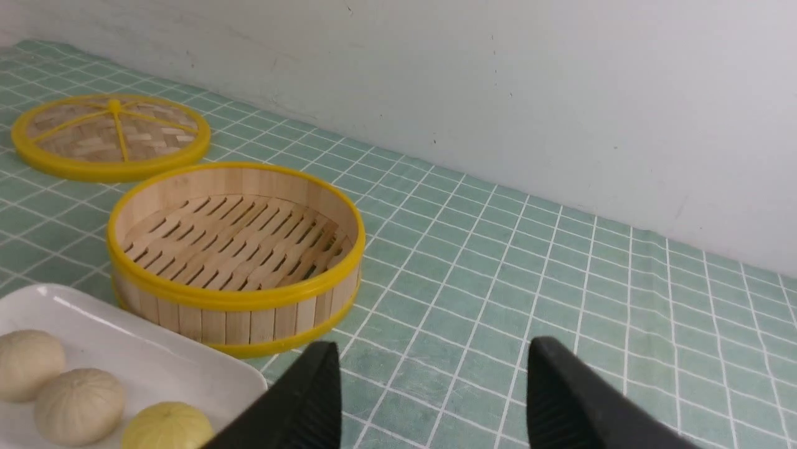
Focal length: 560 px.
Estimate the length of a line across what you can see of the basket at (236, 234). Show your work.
Actual size ≈ 21.3 cm
Edge pixels: (107, 239), (359, 277)
Size in the image = √((359 − 107)² + (277 − 239)²) = 255 px
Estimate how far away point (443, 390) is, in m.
0.476
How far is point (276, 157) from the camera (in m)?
0.768
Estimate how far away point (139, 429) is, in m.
0.352
